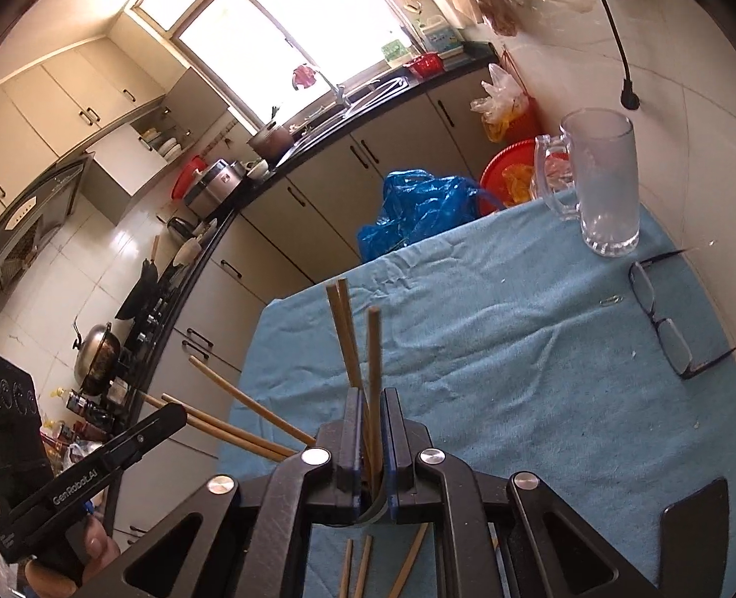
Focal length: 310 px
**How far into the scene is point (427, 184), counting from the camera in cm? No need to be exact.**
71

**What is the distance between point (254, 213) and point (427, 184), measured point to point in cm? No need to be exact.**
107

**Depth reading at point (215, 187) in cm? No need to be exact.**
134

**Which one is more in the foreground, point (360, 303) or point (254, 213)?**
point (360, 303)

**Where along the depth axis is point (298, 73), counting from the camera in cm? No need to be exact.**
118

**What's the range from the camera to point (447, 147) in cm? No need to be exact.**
115

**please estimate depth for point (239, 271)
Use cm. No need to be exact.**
136

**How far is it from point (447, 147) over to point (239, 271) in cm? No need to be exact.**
109

